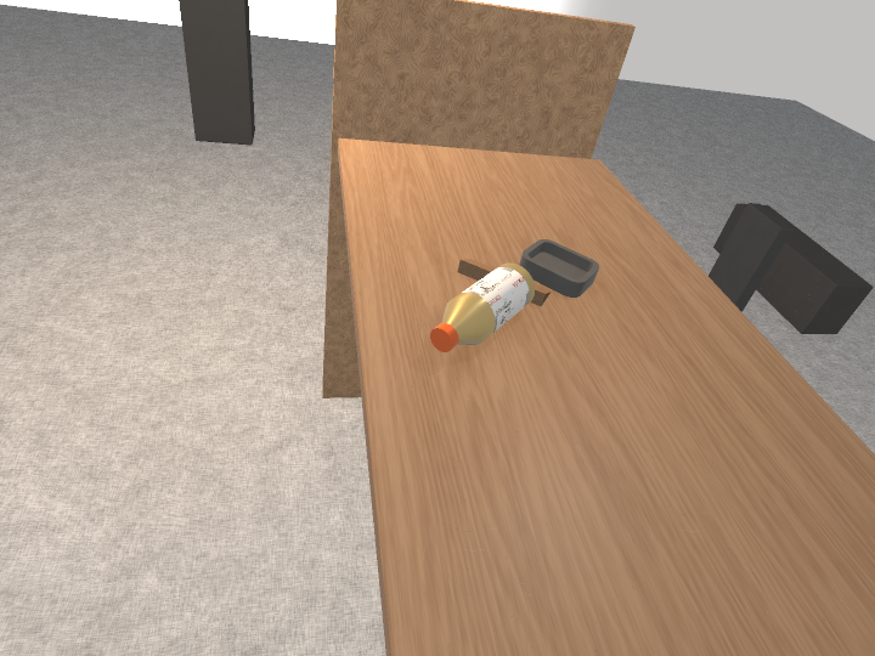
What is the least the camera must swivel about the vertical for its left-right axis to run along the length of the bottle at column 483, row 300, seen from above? 53°
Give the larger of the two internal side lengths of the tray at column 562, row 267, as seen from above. 84 millimetres
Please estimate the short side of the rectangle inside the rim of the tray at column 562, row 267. 64 millimetres
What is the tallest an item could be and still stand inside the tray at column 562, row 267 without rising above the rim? 18 millimetres
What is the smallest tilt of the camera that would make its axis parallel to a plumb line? 52°
